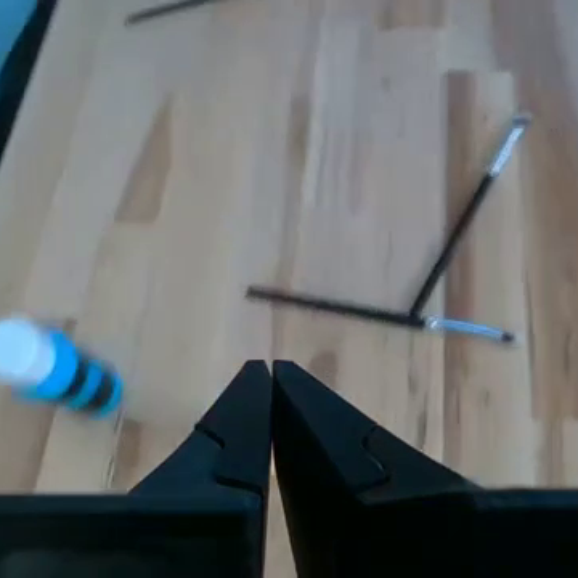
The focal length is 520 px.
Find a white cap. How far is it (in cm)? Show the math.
Position in the image: (15, 352)
Edge pixels: (17, 318), (17, 386)
Size in the image = 386 - 318 = 68 px
True size ≈ 2.9 cm
Distance = focal length × true size / size in the image = 520 × 2.9 / 68 = 22.2 cm
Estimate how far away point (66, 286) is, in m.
0.34
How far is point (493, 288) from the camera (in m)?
0.30
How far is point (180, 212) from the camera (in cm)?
35.1
